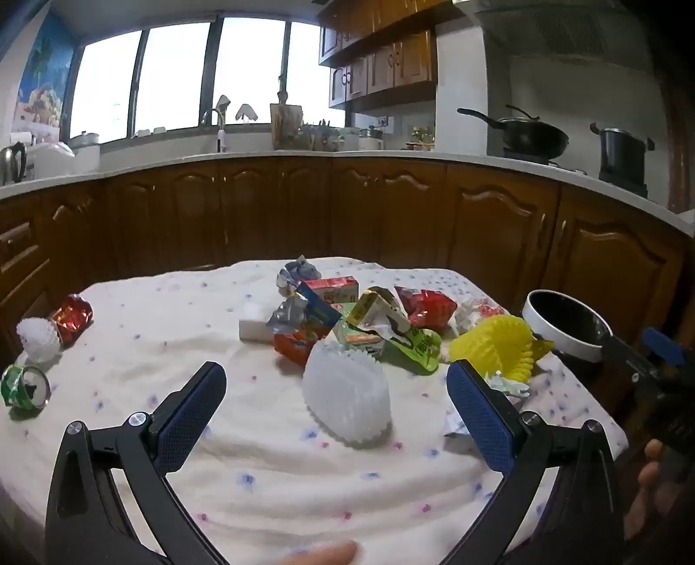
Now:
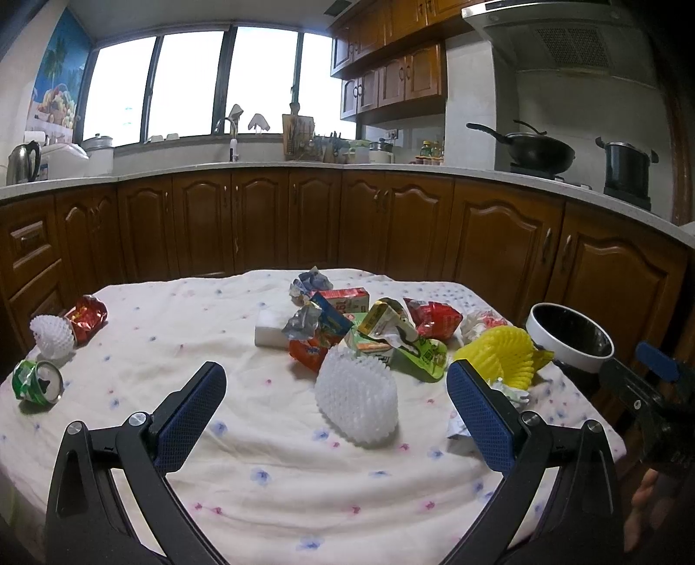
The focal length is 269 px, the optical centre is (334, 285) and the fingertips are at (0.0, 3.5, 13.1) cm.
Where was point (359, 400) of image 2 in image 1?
[349, 397]
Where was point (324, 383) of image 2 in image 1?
[311, 379]
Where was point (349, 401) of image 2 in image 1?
[337, 399]
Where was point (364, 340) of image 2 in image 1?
[353, 331]
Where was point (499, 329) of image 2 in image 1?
[496, 318]
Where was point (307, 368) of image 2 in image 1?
[293, 363]
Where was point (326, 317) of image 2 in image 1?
[313, 308]
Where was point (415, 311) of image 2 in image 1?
[407, 300]
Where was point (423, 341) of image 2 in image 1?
[416, 331]
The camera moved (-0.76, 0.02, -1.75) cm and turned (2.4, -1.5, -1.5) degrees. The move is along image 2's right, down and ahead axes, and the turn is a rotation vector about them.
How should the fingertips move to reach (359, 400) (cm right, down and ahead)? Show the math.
In image 1: (349, 397)
Lens distortion: small
Without the rotation = (349, 397) rotated by (-2.4, 1.5, 1.5) degrees = (353, 411)
Parallax in y = 411 - 400 = 11 px
Pixels from centre = 411 - 285 = 126 px
Depth = (focal length * move down - pixels from centre * move ahead) / parallax = (269 * 0.02 - 126 * (-1.75)) / 11 = (5.38 - (-220.5)) / 11 = 225.88 / 11 = 20.5 cm
Right of the camera ≈ 2.1 cm
Down from the camera ≈ 9.3 cm
From the fingertips = (right, down, depth) - fingertips = (2.1, 9.3, 20.5) - (0.0, 3.5, 13.1) = (2.1, 5.8, 7.4) cm
Between the fingers? no
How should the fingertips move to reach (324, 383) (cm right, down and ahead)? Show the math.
In image 1: (311, 379)
Lens distortion: small
Without the rotation = (311, 379) rotated by (-2.4, 1.5, 1.5) degrees = (315, 391)
Parallax in x = 315 - 324 = -9 px, too small to triangulate
Depth by eye ≈ 23.9 cm
Right of the camera ≈ -1.0 cm
Down from the camera ≈ 9.1 cm
From the fingertips = (right, down, depth) - fingertips = (-1.0, 9.1, 23.9) - (0.0, 3.5, 13.1) = (-1.0, 5.6, 10.8) cm
Between the fingers? no
